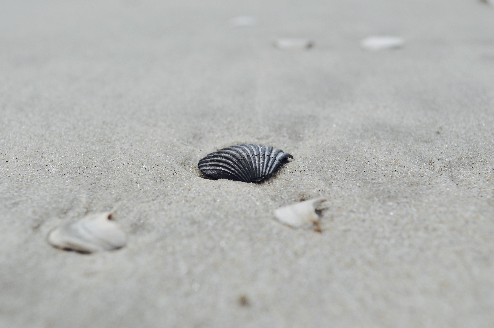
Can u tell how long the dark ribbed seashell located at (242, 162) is 1.5 in
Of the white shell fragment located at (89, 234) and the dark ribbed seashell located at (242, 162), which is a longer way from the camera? The dark ribbed seashell
